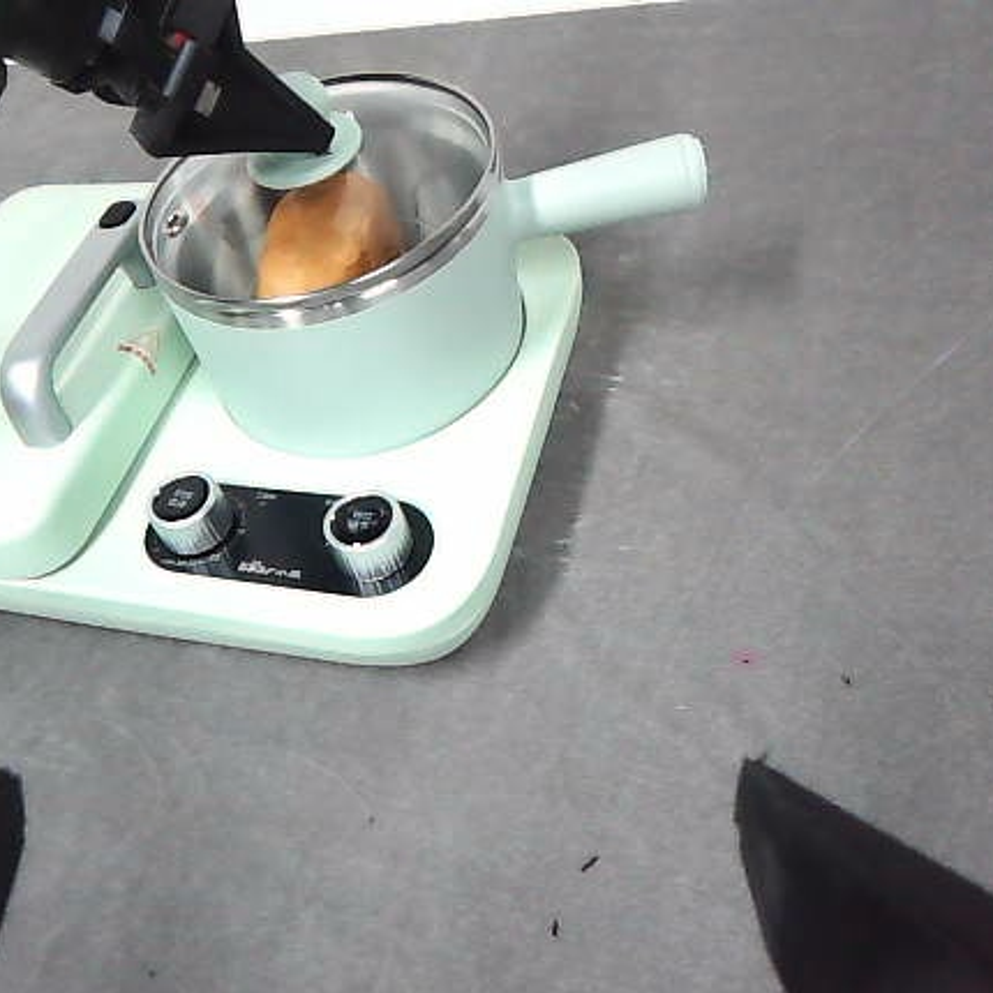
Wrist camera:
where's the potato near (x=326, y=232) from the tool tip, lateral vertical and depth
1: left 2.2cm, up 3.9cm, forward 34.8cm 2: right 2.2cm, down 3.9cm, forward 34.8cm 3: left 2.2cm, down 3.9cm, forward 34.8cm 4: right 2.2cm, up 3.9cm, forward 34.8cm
1
